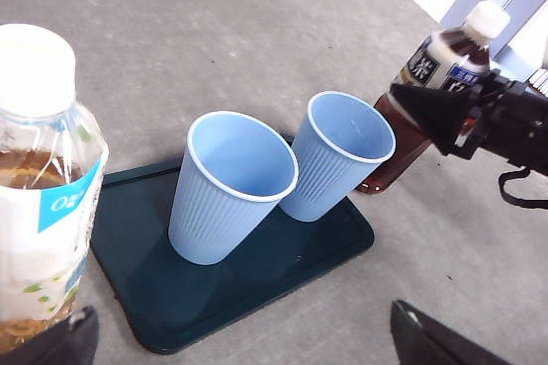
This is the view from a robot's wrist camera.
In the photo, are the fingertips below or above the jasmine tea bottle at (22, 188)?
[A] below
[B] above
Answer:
[A]
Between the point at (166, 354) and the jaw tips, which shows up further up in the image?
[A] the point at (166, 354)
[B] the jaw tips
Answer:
[B]
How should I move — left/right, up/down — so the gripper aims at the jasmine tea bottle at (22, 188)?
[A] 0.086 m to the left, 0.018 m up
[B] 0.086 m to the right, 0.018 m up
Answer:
[A]
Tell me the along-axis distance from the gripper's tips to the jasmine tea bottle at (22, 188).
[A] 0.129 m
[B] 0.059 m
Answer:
[B]
